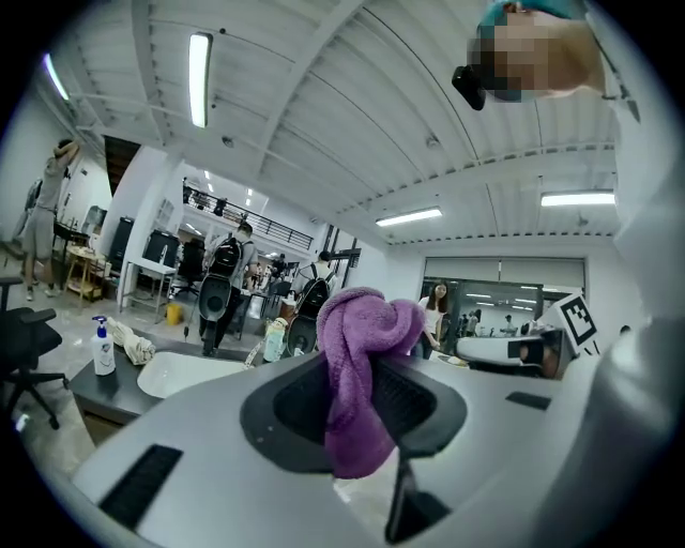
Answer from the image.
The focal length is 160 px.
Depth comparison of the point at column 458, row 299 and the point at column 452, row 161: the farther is the point at column 458, row 299.
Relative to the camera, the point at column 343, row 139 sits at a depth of 159 centimeters.
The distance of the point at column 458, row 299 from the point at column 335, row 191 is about 343 centimeters.
